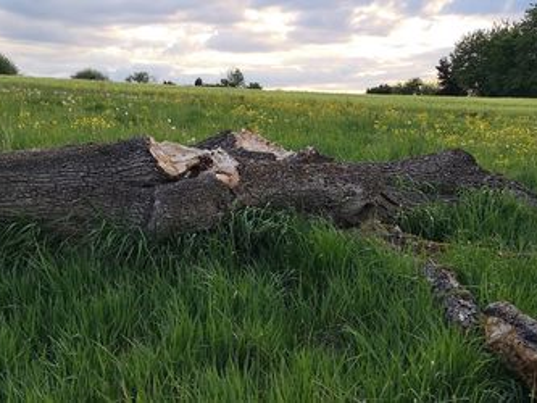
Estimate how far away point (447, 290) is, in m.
3.677
